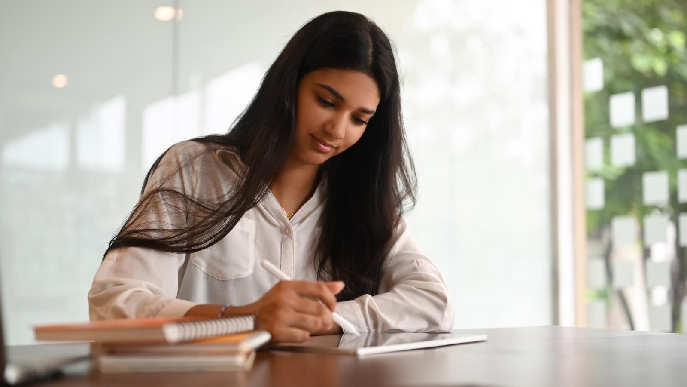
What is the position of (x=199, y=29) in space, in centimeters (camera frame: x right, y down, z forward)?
(-64, -73, 262)

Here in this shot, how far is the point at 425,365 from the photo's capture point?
2.42 feet

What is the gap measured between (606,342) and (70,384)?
921 millimetres

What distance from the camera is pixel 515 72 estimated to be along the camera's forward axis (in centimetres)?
349

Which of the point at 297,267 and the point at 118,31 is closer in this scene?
the point at 297,267

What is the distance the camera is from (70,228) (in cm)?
233

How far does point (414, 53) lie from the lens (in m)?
3.17

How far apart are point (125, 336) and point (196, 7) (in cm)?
223

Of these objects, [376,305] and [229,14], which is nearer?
[376,305]

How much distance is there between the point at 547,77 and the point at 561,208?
0.80 meters

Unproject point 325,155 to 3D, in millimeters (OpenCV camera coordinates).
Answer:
(-47, -99, 1512)

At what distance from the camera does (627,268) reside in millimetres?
3396

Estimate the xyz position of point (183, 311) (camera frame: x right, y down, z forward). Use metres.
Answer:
(-0.27, 0.20, 1.01)

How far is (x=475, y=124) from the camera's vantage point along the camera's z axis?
3.35 m

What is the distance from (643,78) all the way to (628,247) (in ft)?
3.20

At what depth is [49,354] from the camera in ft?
2.70

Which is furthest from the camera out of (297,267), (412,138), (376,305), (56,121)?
(412,138)

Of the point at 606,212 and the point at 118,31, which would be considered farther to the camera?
the point at 606,212

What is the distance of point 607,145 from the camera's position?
354 centimetres

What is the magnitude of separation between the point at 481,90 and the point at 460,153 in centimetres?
40

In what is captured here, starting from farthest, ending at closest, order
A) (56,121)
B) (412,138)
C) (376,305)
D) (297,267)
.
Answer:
1. (412,138)
2. (56,121)
3. (297,267)
4. (376,305)

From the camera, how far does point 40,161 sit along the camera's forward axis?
2271mm

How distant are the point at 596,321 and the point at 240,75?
2.56 meters
